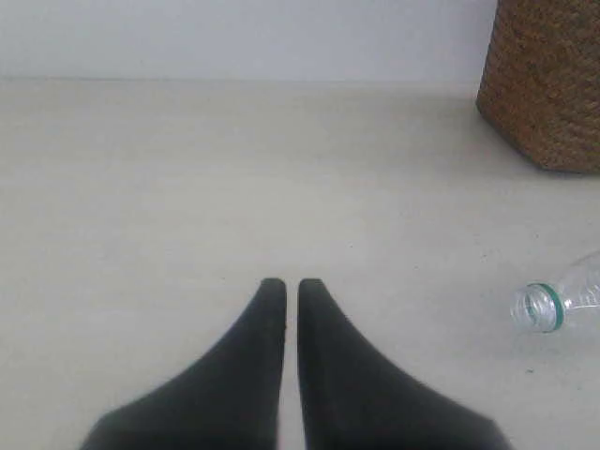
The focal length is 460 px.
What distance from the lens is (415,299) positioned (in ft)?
1.051

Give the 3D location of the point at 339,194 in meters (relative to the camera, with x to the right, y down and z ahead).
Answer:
(0.037, -0.009, 0.413)

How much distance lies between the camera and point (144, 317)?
11.96 inches

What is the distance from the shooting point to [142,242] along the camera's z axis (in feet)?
1.178

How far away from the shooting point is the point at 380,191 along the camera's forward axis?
0.417 metres

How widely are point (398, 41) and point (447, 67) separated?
0.242ft

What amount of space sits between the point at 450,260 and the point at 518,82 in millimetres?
186

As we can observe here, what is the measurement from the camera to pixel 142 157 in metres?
0.452

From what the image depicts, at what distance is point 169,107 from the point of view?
1.758 ft

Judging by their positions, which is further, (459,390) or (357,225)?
(357,225)

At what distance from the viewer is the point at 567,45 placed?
1.196 feet

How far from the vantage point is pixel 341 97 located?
56.7 centimetres

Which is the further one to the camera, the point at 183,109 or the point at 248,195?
the point at 183,109

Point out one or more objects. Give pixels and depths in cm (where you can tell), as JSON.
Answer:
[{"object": "green ring", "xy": [552, 305]}, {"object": "basket", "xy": [548, 85], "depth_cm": 39.5}]

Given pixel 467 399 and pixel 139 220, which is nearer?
pixel 467 399

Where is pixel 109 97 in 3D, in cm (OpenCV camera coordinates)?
(-22.5, -12.7, 55.3)

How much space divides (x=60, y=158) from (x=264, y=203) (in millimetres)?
210

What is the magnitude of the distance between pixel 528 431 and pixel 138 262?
271mm
